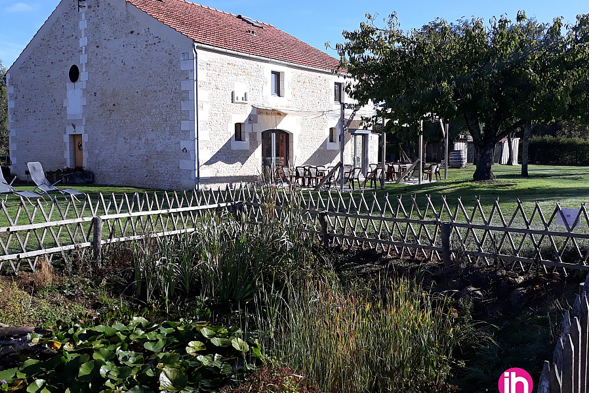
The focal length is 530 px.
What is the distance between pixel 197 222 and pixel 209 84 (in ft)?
31.4

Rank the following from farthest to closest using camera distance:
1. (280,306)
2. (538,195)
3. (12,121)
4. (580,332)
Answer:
(12,121) > (538,195) > (280,306) > (580,332)

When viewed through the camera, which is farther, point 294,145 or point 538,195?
point 294,145

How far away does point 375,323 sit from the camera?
342 cm

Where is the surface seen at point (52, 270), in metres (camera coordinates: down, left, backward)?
(0.78, 2.55, -5.56)

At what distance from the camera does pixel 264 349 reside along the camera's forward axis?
11.9ft

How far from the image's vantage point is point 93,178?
1759 cm

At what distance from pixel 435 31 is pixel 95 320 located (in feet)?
41.3

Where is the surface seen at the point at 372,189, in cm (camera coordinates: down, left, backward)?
(-19, -224, -1521)

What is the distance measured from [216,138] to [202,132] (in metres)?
0.64

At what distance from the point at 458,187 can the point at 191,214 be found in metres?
9.31

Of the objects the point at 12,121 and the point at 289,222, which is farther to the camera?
the point at 12,121

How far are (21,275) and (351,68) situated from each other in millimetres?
11048

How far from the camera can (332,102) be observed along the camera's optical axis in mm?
20497

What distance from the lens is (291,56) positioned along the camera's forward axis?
1870 centimetres

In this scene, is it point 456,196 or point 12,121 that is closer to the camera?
point 456,196

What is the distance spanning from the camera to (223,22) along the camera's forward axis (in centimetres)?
1829

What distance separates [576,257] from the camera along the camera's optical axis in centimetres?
538

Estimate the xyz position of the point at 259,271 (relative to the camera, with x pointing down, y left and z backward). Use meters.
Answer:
(0.73, 0.34, -5.14)

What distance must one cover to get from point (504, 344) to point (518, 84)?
1144 cm

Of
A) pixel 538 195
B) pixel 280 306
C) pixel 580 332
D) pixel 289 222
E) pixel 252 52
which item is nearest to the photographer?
pixel 580 332

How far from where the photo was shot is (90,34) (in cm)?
1720

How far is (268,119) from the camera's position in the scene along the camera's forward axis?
17.3 m
